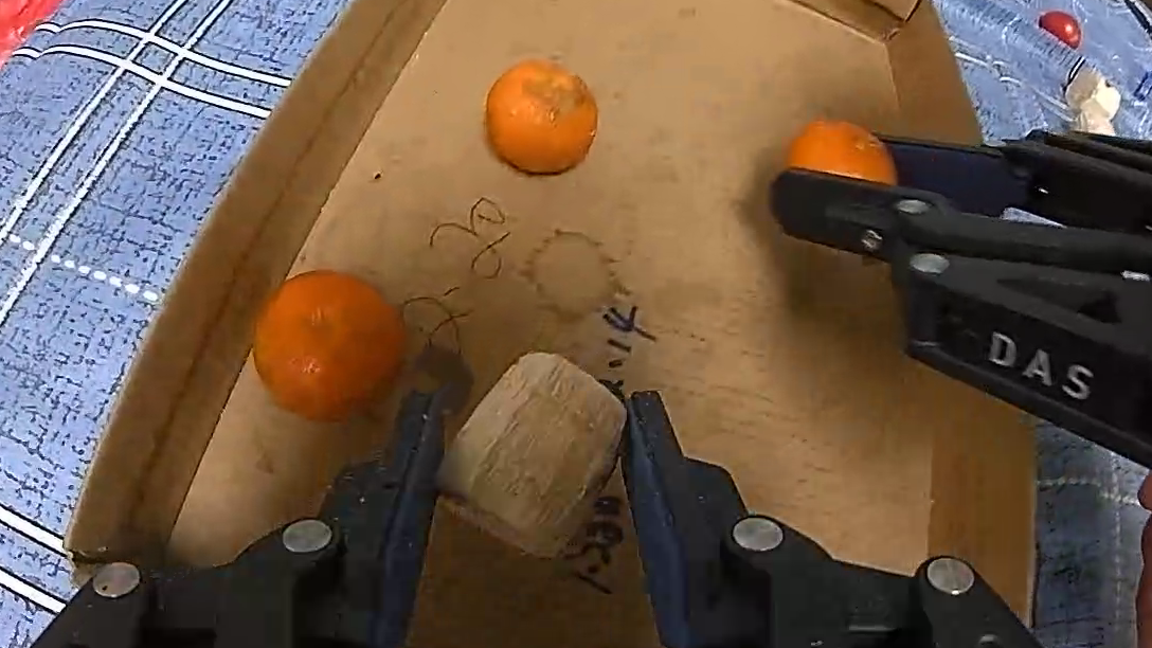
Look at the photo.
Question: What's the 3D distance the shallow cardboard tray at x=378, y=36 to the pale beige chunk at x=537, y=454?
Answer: The direct distance between the shallow cardboard tray at x=378, y=36 and the pale beige chunk at x=537, y=454 works out to 13.7 cm.

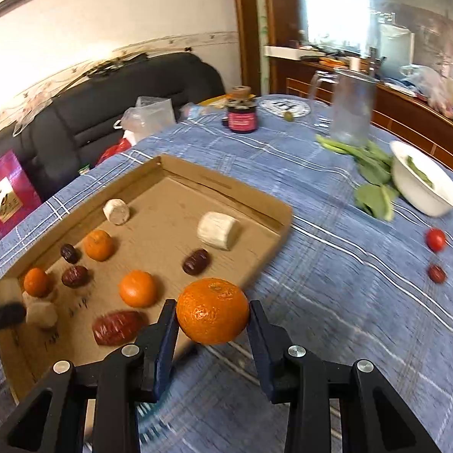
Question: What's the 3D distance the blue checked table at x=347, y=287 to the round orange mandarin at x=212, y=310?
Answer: The direct distance between the blue checked table at x=347, y=287 and the round orange mandarin at x=212, y=310 works out to 15.7 cm.

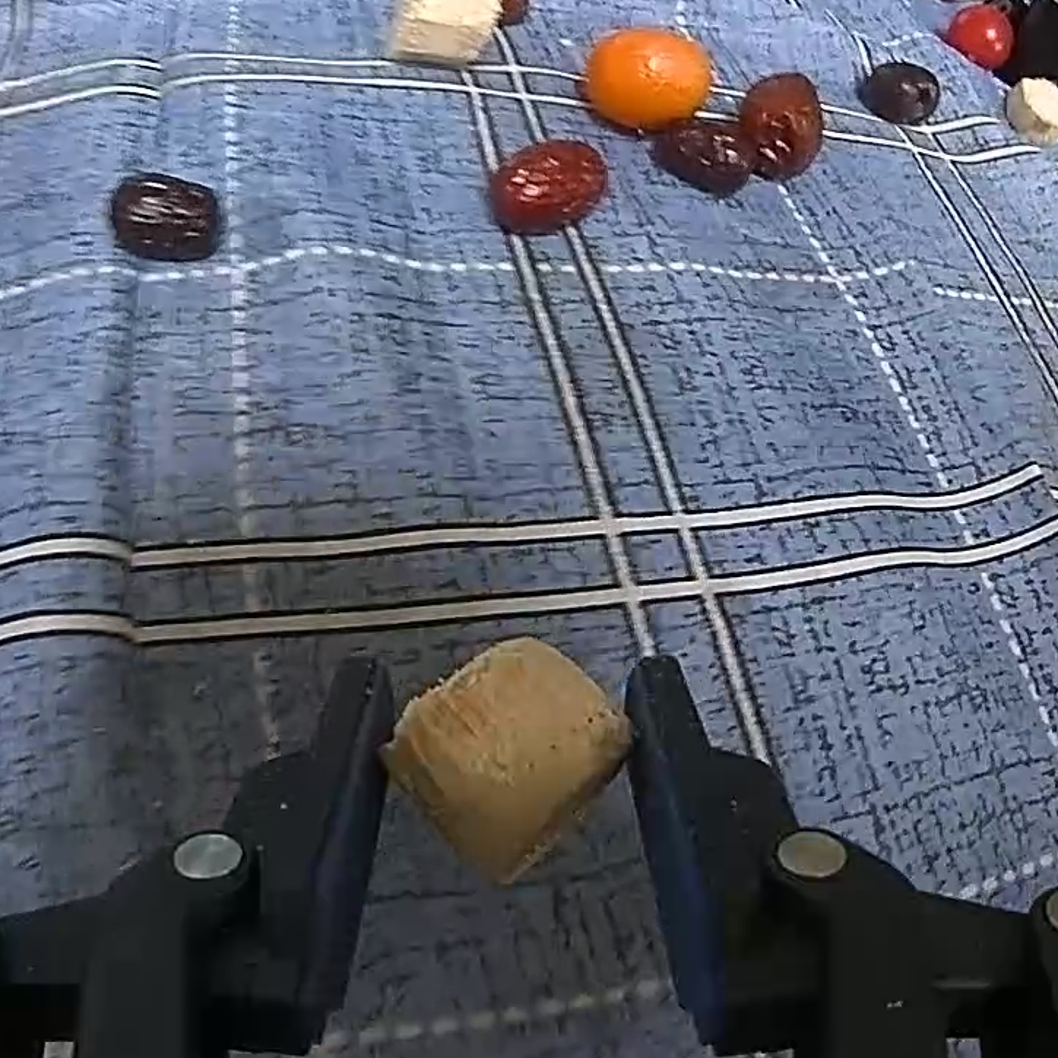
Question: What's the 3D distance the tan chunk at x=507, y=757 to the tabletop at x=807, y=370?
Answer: The direct distance between the tan chunk at x=507, y=757 and the tabletop at x=807, y=370 works out to 14.1 cm.

